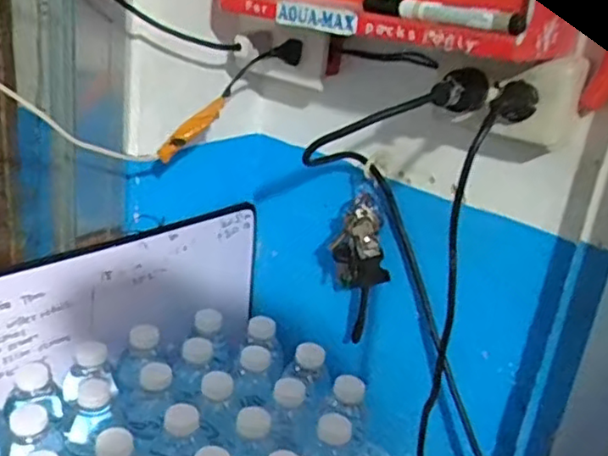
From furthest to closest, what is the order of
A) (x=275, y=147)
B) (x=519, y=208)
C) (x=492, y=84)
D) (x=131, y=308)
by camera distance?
(x=275, y=147) → (x=131, y=308) → (x=519, y=208) → (x=492, y=84)

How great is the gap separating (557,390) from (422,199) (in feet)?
0.76

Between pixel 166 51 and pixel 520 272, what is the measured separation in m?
0.42

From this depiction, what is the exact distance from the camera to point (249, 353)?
2.309ft

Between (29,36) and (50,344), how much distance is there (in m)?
0.35

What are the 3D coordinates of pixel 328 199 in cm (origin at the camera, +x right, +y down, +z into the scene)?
(3.0, -3.5, 79.0)

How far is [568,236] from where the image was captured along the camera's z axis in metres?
0.64

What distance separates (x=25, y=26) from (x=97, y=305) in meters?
0.33

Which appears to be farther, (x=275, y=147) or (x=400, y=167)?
(x=275, y=147)

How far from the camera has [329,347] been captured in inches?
32.40

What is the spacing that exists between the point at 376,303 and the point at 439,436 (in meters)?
0.17

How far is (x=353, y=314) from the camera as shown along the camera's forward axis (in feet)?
2.56

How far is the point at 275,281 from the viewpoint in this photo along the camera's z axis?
87.2cm

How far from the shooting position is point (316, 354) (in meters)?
0.72

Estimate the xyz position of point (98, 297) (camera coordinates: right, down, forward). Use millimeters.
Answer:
(-223, 75, 705)

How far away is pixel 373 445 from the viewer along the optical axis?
0.83 m

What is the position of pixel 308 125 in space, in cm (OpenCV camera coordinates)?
(0.5, -12.4, 78.7)

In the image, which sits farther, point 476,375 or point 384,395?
point 384,395

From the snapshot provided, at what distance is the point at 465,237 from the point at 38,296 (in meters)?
0.44

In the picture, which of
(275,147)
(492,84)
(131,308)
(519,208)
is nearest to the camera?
(492,84)

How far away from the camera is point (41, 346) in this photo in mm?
669

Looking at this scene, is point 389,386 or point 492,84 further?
point 389,386

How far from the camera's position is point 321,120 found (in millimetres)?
772
